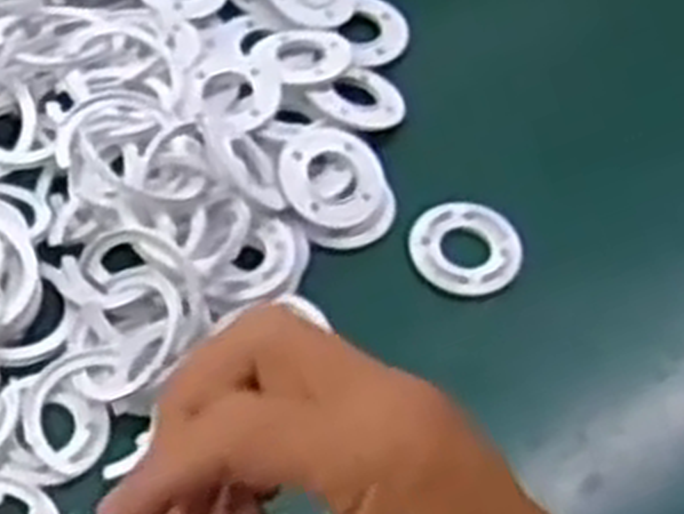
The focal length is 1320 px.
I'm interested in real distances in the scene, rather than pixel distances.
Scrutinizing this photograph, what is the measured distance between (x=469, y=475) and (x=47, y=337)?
22.4cm

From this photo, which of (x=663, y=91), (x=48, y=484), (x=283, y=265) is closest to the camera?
(x=48, y=484)

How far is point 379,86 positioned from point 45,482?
23.0 centimetres

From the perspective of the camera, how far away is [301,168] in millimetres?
537

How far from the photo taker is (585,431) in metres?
0.505

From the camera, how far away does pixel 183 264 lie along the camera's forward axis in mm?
472

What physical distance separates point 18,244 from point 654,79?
301mm

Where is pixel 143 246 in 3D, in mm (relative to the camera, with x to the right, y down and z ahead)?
(-73, -4, 482)

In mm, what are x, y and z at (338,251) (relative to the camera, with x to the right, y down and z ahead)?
(-1, -2, 534)

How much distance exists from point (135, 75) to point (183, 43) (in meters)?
0.032

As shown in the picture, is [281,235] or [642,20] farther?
[642,20]

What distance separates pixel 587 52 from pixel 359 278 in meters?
0.173

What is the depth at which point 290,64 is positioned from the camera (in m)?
0.570

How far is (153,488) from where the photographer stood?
0.332m

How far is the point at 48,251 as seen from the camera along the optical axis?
1.677 ft

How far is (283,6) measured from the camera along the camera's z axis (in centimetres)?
59.4

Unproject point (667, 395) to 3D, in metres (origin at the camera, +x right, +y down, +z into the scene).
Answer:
(0.123, 0.052, 0.504)

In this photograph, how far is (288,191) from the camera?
532mm

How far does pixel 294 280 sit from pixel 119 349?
72mm

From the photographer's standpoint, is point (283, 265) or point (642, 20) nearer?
point (283, 265)

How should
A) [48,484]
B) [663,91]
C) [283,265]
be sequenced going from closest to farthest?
[48,484]
[283,265]
[663,91]

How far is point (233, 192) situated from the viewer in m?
0.505
